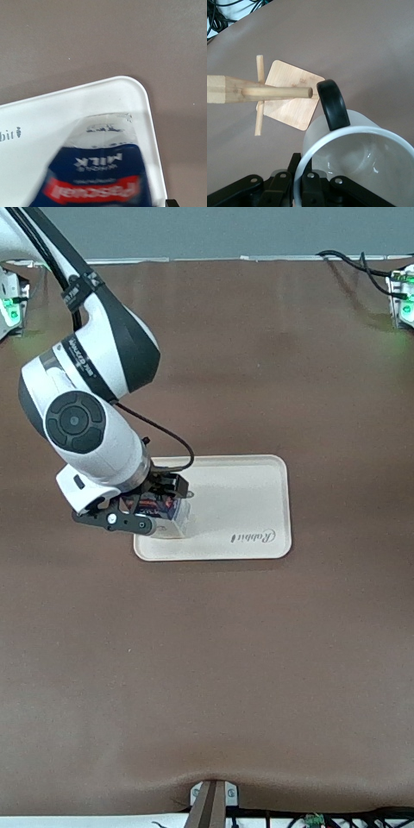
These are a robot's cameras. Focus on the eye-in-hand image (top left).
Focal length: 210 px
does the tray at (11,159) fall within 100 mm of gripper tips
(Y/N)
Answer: N
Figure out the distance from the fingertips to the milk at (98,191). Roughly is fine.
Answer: About 3 cm.
